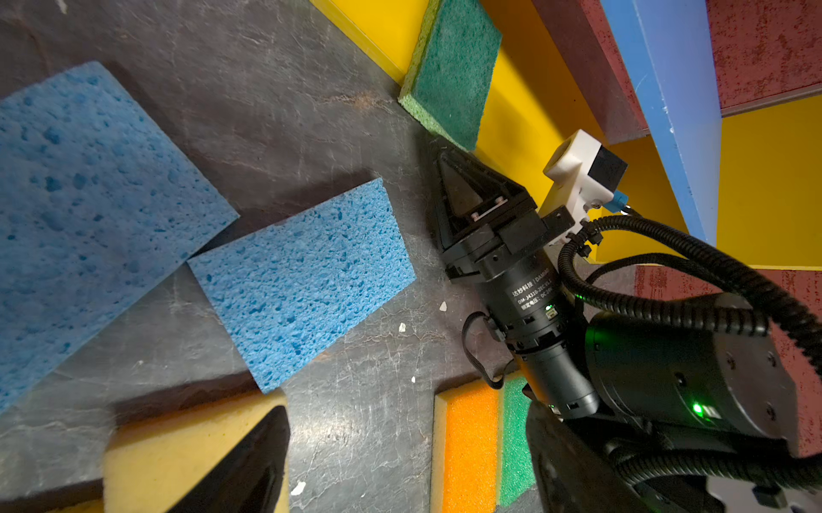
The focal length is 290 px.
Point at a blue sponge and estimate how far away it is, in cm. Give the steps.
Pixel: (295, 282)
Edges: (225, 327), (405, 249)
Span in pixels = √((405 − 225)² + (327 − 249)²) = 196 px
Real span ≈ 11.7 cm
Depth = focal length × real span ÷ span in pixels = 290 × 11.7 ÷ 196 = 17.3 cm
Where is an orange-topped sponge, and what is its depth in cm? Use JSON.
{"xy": [466, 407], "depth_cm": 25.2}
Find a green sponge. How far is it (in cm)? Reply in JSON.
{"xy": [443, 95], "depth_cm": 22.1}
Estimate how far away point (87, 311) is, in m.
0.114
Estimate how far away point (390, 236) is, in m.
0.205
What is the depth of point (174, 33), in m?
0.142
